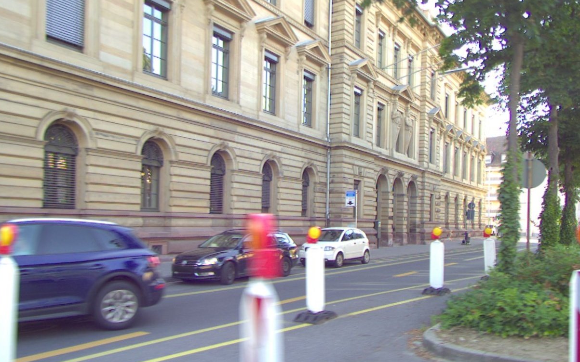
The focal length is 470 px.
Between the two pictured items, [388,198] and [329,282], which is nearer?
[329,282]

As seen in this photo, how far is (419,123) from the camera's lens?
38.4 metres

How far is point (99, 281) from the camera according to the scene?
267 inches

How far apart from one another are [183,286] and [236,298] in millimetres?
2118

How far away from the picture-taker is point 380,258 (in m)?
19.6

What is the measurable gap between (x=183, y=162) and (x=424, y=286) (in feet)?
33.1

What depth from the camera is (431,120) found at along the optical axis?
4042 centimetres

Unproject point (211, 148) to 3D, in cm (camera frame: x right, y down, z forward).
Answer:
(-326, -131, 1967)

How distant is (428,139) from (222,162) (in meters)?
25.1

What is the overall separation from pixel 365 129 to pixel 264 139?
9.57 m

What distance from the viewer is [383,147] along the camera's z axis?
107 feet

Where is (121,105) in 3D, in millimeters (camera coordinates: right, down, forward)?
(-5473, -2340, 15299)

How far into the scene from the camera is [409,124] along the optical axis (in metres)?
35.0

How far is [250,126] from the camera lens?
21.1m

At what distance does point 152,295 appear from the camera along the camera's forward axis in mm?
7377

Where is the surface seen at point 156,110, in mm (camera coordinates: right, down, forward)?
(-4666, -2347, 16551)

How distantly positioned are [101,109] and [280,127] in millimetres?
9747

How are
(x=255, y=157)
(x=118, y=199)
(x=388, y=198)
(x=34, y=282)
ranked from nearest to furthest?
(x=34, y=282), (x=118, y=199), (x=255, y=157), (x=388, y=198)

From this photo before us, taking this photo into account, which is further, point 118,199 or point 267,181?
point 267,181

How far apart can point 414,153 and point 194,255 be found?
29.0 meters

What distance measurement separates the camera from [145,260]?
7272 mm

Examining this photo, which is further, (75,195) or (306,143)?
(306,143)

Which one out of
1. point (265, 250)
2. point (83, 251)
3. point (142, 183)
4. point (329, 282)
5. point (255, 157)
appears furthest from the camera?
point (255, 157)
